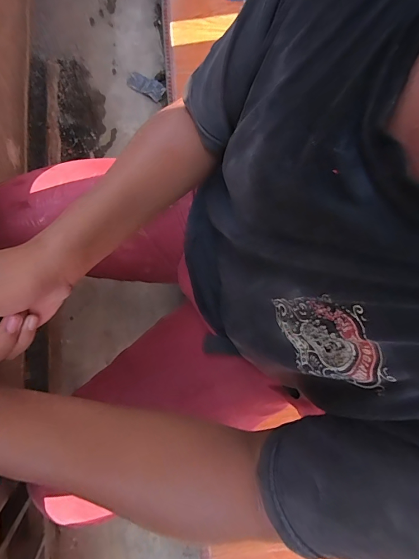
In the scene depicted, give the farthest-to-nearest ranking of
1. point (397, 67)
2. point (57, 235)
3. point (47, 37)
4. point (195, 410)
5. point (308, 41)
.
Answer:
point (47, 37) → point (195, 410) → point (57, 235) → point (308, 41) → point (397, 67)

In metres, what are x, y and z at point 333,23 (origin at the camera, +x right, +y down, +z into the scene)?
(0.075, -0.155, 0.209)

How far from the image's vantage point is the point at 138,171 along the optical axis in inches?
14.16

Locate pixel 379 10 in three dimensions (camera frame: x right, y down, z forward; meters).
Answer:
(0.092, -0.148, 0.190)

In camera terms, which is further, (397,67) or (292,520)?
(292,520)

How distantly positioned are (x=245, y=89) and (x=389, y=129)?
0.145 metres

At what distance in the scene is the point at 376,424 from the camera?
0.805 ft

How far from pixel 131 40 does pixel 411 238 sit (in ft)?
3.508

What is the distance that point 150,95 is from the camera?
971 mm

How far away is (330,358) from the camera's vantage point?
0.270 meters

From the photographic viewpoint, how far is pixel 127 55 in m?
0.951

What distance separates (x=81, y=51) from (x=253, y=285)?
0.976 metres

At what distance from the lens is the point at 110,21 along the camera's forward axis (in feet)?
3.137

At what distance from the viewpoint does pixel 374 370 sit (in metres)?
0.236

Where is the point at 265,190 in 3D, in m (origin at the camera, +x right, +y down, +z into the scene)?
(0.043, -0.071, 0.283)

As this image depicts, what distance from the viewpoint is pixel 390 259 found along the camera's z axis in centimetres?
20.9

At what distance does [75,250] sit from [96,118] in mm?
786

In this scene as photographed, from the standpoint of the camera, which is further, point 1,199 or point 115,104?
point 115,104

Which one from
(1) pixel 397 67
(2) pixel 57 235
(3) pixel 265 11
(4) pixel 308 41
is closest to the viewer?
(1) pixel 397 67

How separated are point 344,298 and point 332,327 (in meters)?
0.025

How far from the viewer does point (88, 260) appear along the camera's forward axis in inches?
12.70

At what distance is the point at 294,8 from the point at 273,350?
268 mm

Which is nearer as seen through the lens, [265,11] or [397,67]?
[397,67]
